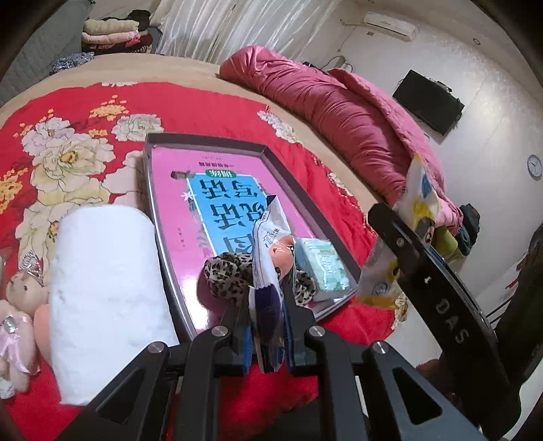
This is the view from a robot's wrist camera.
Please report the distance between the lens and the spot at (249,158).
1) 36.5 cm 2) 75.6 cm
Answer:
1) 36.5 cm
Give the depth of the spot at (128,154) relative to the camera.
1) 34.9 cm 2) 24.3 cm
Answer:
2) 24.3 cm
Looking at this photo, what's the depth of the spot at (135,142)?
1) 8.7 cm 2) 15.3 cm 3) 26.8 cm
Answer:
3) 26.8 cm
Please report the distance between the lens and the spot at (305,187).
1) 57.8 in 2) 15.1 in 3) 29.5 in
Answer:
2) 15.1 in
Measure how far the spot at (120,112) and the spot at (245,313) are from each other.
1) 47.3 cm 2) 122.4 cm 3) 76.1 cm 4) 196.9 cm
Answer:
1) 47.3 cm
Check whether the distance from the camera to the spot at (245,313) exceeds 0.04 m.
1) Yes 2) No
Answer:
1) Yes
